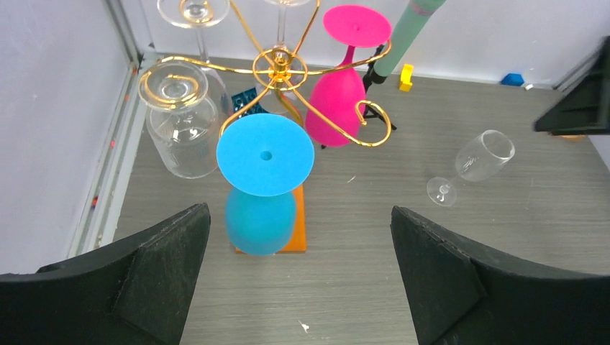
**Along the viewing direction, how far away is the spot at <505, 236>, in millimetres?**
It's roughly 627 millimetres from the lens.

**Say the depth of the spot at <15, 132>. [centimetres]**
Roughly 40.3 centimetres from the viewpoint.

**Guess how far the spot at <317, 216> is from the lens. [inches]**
Maybe 23.2 inches.

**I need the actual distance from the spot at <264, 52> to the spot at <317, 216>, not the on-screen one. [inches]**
Straight line: 13.5 inches.

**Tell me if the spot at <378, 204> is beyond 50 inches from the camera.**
Nope.

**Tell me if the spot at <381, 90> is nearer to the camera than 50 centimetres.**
Nope.

